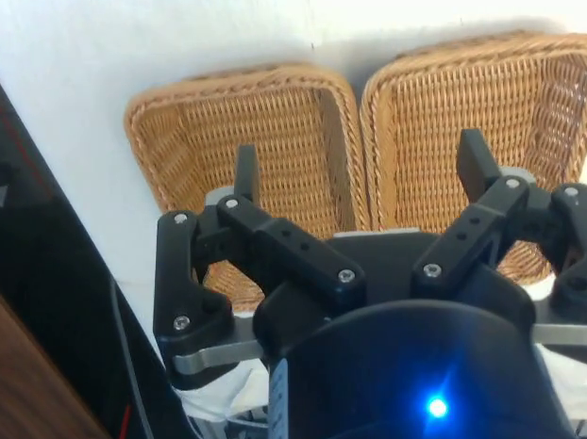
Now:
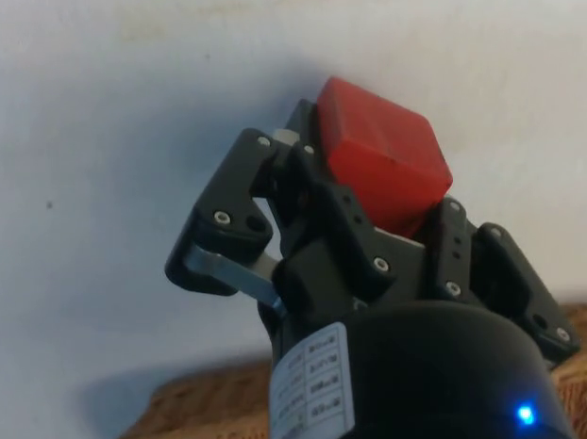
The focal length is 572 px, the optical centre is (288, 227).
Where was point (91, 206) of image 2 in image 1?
out of view
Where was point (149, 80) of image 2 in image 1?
out of view
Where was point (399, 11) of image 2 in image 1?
out of view
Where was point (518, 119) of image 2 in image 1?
out of view
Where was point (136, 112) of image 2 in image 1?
out of view
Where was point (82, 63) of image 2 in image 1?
out of view
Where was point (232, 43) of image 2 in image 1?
out of view
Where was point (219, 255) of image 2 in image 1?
moved
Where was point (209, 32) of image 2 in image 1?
out of view
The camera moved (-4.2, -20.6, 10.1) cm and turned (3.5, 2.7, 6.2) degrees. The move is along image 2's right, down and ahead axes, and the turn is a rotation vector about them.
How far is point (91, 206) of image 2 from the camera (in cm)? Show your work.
In image 1: out of view, so can't triangulate
Depth ≈ 31.3 cm
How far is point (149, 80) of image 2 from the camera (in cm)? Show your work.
In image 1: out of view, so can't triangulate
Depth ≈ 26.6 cm
